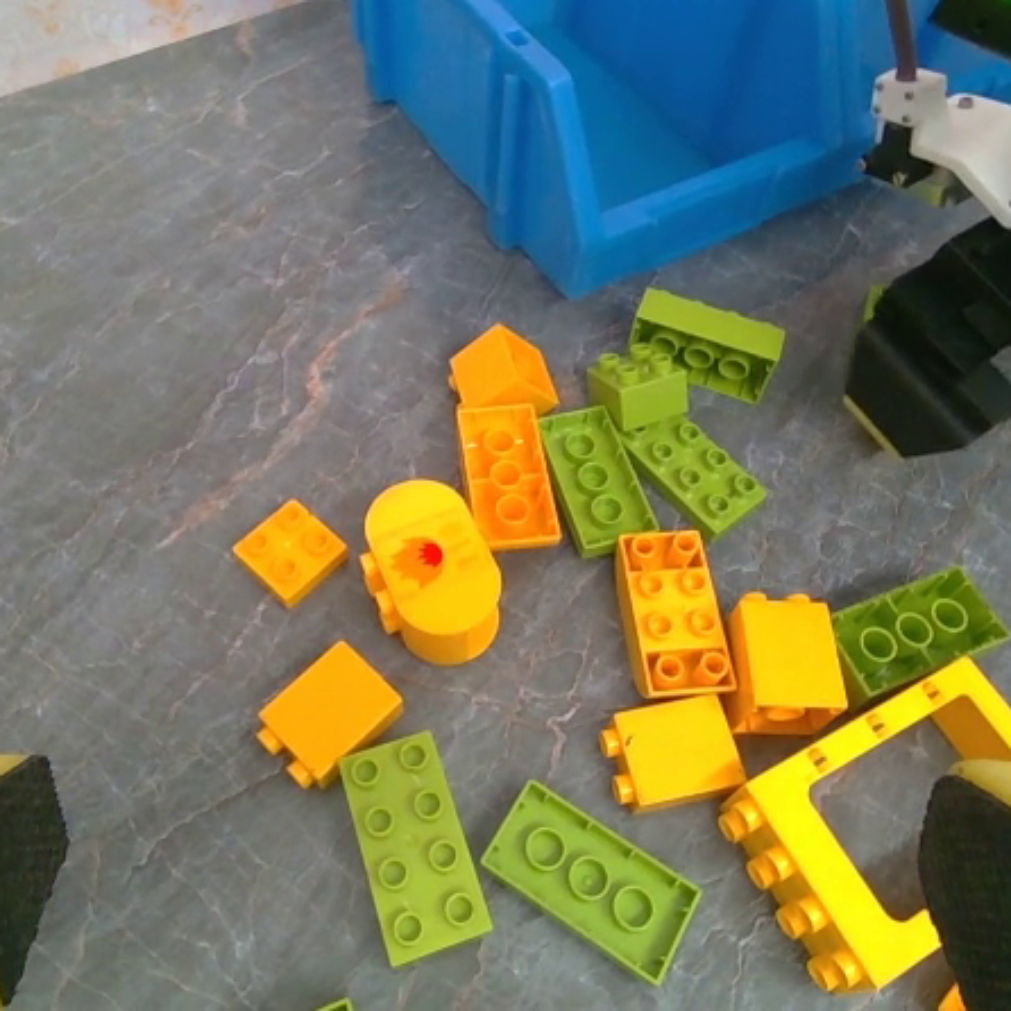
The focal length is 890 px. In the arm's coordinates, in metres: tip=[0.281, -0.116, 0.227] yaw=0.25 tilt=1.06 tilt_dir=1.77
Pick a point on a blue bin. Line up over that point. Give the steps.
Blue bin: at (674, 221)
Spot straight below the gripper: (441, 982)
Gap right in the picture ≈ 0.097 m
Gap up in the picture ≈ 0.300 m
Picture right, in the arm's axes = (cos(yaw), sin(yaw)) = (cos(0.25), sin(0.25)) = (0.969, 0.247)
Picture up, in the arm's axes = (-sin(yaw), cos(yaw)) = (-0.247, 0.969)
Move = gap right × picture right + gap up × picture up = 0.097 × (0.969, 0.247) + 0.300 × (-0.247, 0.969) = (0.020, 0.315) m
New position = tip + move = (0.281, -0.116) + (0.020, 0.315) = (0.301, 0.199) m
Distance to move = √(0.020² + 0.315²) = 0.316 m
Lined up to begin with (within 0.02 m)? 0.316 ≥ 0.02, so no
